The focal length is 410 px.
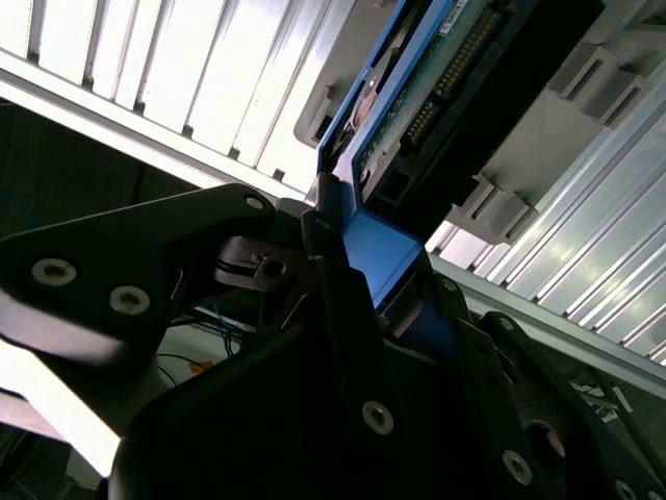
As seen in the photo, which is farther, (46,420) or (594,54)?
(594,54)

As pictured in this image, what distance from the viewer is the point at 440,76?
117 millimetres

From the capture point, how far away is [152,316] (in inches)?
2.69

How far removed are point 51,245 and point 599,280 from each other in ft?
1.459

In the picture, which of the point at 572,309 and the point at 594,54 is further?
the point at 572,309

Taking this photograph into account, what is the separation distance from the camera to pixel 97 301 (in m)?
0.066

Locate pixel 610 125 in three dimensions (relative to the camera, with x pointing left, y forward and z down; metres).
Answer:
(-0.198, 0.289, -0.087)

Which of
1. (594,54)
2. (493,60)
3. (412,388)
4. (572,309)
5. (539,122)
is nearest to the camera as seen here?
(412,388)

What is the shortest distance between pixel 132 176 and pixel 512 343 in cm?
132.5

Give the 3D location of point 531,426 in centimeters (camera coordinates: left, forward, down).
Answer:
(-4.8, 9.8, 4.3)

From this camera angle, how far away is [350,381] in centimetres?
6.9

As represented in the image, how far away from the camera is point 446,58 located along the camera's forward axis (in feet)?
0.388

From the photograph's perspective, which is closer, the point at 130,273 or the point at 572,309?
the point at 130,273

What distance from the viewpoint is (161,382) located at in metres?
0.071

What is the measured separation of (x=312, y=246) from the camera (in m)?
0.105

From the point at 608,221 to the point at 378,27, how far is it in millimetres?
259

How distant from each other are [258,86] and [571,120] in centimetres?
24.0

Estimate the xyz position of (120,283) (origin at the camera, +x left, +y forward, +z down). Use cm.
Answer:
(3.7, 7.1, 0.6)

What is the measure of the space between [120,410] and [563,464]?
0.297 feet

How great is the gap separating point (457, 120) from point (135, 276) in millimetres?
91

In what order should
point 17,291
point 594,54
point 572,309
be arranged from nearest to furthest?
point 17,291, point 594,54, point 572,309

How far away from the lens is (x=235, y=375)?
0.068 meters

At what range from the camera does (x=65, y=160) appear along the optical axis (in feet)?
4.029
